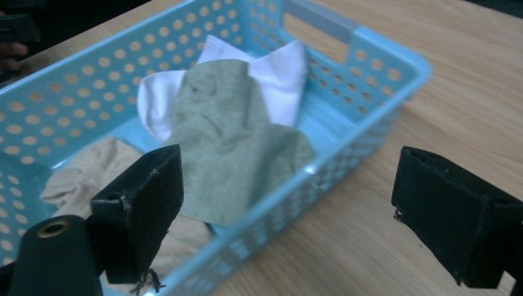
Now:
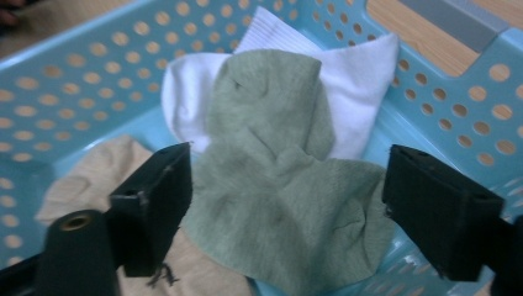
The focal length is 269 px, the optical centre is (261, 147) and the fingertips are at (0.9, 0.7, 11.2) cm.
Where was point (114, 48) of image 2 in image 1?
[99, 69]
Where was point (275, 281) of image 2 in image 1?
[226, 222]
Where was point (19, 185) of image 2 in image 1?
[24, 182]
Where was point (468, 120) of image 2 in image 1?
[357, 93]
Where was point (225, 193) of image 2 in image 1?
[185, 162]
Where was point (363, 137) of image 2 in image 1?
[291, 117]
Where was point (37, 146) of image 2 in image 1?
[40, 150]
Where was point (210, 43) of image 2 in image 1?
[174, 64]
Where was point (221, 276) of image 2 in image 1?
[185, 224]
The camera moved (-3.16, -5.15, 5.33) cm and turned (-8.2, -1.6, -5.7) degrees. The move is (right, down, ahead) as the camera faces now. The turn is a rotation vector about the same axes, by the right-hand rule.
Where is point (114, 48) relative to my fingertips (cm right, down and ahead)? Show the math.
In image 1: (99, 69)
Lens distortion: small
With the camera's turn undone = (99, 69) rotated by (8.2, 1.6, 5.7) degrees = (111, 10)
Disparity in y = 10 - 48 = -38 px
Pixels from centre = 10 - 147 = -137 px
Depth = (focal length * move down - pixels from centre * move ahead) / disparity = (269 * (-5.15) - (-137) * 5.33) / (-38) = (-1385.35 - (-730.21)) / (-38) = -655.14 / (-38) = 17.2 cm
Right of the camera = (x - centre x) * depth / focal length = (114 - 261) * 17.2 / 269 = -9.4 cm
Down from the camera = (y - centre y) * depth / focal length = (48 - 147) * 17.2 / 269 = -6.3 cm
From the fingertips = (right, down, depth) - fingertips = (-9.4, -6.3, 17.2) - (0.9, 0.7, 11.2) = (-10.3, -7.0, 6.0) cm
Between the fingers? no
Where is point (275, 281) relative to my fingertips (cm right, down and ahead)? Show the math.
In image 1: (226, 222)
Lens distortion: small
With the camera's turn undone = (226, 222) rotated by (8.2, 1.6, 5.7) degrees = (229, 178)
Disparity in y = 178 - 281 = -103 px
Pixels from centre = 178 - 147 = 31 px
Depth = (focal length * move down - pixels from centre * move ahead) / disparity = (269 * (-5.15) - 31 * 5.33) / (-103) = (-1385.35 - 165.23) / (-103) = -1550.58 / (-103) = 15.1 cm
Right of the camera = (x - centre x) * depth / focal length = (275 - 261) * 15.1 / 269 = 0.8 cm
Down from the camera = (y - centre y) * depth / focal length = (281 - 147) * 15.1 / 269 = 7.5 cm
From the fingertips = (right, down, depth) - fingertips = (0.8, 7.5, 15.1) - (0.9, 0.7, 11.2) = (-0.1, 6.8, 3.9) cm
Between the fingers? no
